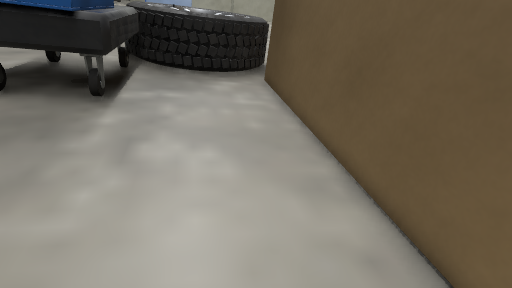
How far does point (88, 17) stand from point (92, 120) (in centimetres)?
22.4

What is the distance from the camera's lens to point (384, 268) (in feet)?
1.081

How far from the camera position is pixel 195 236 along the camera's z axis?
1.108 ft

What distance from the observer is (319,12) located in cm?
64.0

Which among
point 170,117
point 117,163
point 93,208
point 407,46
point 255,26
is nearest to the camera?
point 93,208

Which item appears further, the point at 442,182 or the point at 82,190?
the point at 82,190

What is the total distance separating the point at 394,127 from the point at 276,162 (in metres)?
0.209

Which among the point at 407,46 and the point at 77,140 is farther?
the point at 77,140

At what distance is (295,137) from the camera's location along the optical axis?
64.0cm

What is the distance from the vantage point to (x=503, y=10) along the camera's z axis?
0.267 m

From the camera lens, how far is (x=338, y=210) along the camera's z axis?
16.45 inches

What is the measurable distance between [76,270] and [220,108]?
0.528 metres

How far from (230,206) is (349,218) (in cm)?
17.2

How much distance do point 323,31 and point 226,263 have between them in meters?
0.523

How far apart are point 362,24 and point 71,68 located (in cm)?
89.9

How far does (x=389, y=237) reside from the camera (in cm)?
37.9

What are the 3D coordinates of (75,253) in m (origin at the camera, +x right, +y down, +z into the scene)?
(-0.190, 0.115, 0.296)

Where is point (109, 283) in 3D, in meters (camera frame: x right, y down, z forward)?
(-0.141, 0.134, 0.271)

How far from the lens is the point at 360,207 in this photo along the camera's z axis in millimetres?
431

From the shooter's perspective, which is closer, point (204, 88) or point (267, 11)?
point (204, 88)

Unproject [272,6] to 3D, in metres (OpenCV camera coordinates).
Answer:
(0.334, -2.780, 5.688)

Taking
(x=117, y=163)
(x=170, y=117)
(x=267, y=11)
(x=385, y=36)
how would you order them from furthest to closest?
(x=267, y=11)
(x=170, y=117)
(x=117, y=163)
(x=385, y=36)

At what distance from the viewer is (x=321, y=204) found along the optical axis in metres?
0.426
